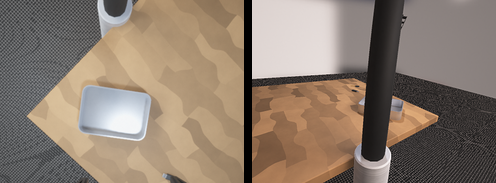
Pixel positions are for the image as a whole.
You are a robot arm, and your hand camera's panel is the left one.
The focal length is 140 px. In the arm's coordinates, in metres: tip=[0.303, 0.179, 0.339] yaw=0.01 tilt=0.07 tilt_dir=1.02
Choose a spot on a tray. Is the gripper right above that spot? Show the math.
Tray: at (114, 112)
Going straight down, the gripper lands at: (115, 115)
Error right in the picture ~ -0.002 m
Error up in the picture ~ 0.009 m
Picture right, in the arm's axes = (cos(yaw), sin(yaw)) = (cos(0.01), sin(0.01)) = (1.000, 0.010)
Picture up, in the arm's axes = (-sin(yaw), cos(yaw)) = (-0.010, 1.000)
Move = error right * picture right + error up * picture up = -0.002 * (1.000, 0.010) + 0.009 * (-0.010, 1.000) = (-0.002, 0.009) m
New position = tip + move = (0.303, 0.179) + (-0.002, 0.009) = (0.301, 0.188) m
Length of the move = sqrt((-0.002)**2 + 0.009**2) = 0.009 m
Lined up (within 0.02 m)? 0.009 < 0.02, so yes
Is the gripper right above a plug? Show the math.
Plug: at (167, 176)
Going straight down, the gripper lands at: (115, 115)
Error right in the picture ~ 0.154 m
Error up in the picture ~ -0.187 m
Picture right, in the arm's axes = (cos(yaw), sin(yaw)) = (cos(0.01), sin(0.01)) = (1.000, 0.010)
Picture up, in the arm's axes = (-sin(yaw), cos(yaw)) = (-0.010, 1.000)
Move = error right * picture right + error up * picture up = 0.154 * (1.000, 0.010) + (-0.187) * (-0.010, 1.000) = (0.156, -0.185) m
New position = tip + move = (0.303, 0.179) + (0.156, -0.185) = (0.459, -0.006) m
Length of the move = sqrt(0.156**2 + (-0.185)**2) = 0.242 m
Lined up (within 0.02 m)? 0.242 >= 0.02, so no
